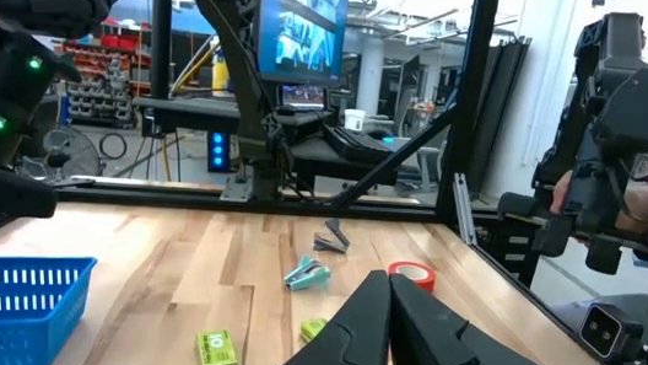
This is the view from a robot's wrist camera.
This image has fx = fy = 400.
[request] In 3D, how far are the fingertips from the teal staple remover? Tell me briefly.
[reply] The teal staple remover sits 417mm from the gripper's fingertips.
[request] Report the distance the small yellow-green box @ (214, 341) lies ahead of the fingertips along the gripper's heading. Use a full sentence.
[reply] The forward distance from the fingertips along the gripper's axis to the small yellow-green box @ (214, 341) is 207mm.
[request] how far left or right do the fingers have to go to be in line with the small yellow-green box @ (214, 341)
Use a full sentence.
[reply] The arm's lateral step to align the jaws with the small yellow-green box @ (214, 341) is 137mm to the left.
[request] In the gripper's frame, where vertically is the small yellow-green box @ (214, 341) compared with the gripper's line of pointing? Use a full sentence.
[reply] The vertical component of the small yellow-green box @ (214, 341)'s offset from the gripper axis, in the wrist image, is 173mm down.
